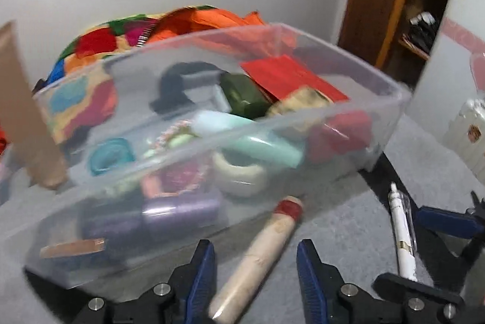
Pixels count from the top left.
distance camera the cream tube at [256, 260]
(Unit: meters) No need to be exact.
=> 0.11 m
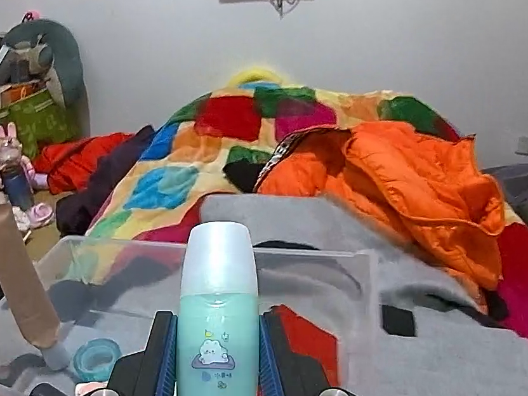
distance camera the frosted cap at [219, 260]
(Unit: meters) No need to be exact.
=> 0.12 m
